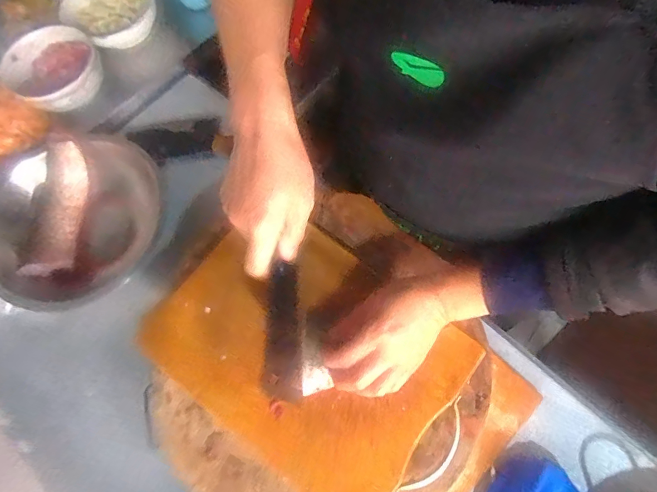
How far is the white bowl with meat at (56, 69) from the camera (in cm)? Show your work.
Endpoints: (0, 73), (103, 72)
True size ≈ 18.5 cm
Size in pixels = √((103 - 0)² + (73 - 72)²) = 103 px
Focal length ≈ 420 px
Depth = focal length × true size / size in pixels = 420 × 18.5 / 103 = 75.4 cm
